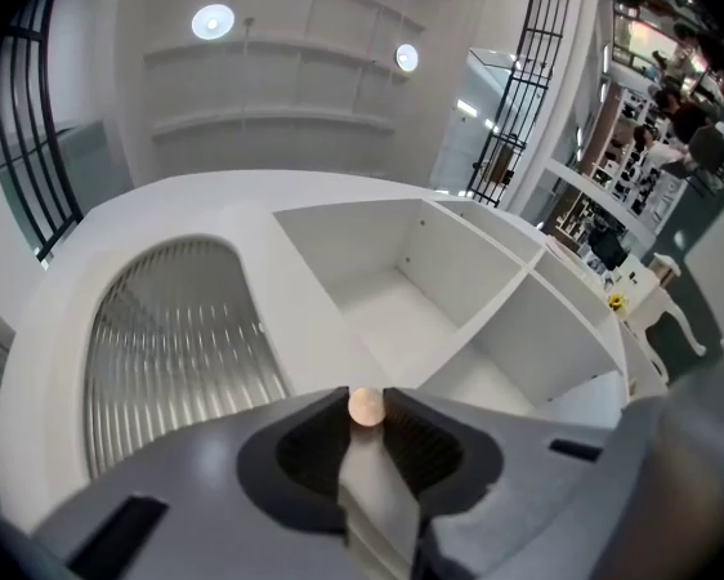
Operator: How far away from the viewer does the cabinet door at (302, 338) sit? No need to be exact.
Robot: about 139 millimetres
Operator: Please report the distance between the lens and the surface at (494, 143). No need to be exact.
Robot: about 3433 millimetres
Operator: Does the gap between the lens and the small pale round knob at (365, 404) exceed 150 millimetres? Write 1 for yes and 0 for no.
Robot: 0
Operator: Could you estimate how much farther the surface at (229, 177) is from the camera than the surface at (524, 288)? No need to be exact.
Robot: about 799 millimetres
Operator: Determine whether the surface at (463, 315) is positioned at a distance of less than 300 millimetres from the camera. Write 1 for yes and 0 for no.
Robot: 0
